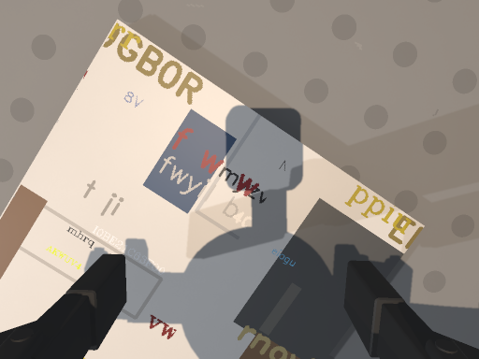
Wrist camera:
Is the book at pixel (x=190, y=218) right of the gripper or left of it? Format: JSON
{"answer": "left"}
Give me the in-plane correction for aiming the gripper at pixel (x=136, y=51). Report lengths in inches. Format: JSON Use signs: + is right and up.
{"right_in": -1.7, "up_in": 3.5}
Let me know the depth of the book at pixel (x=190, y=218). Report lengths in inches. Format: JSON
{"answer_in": 6.2}
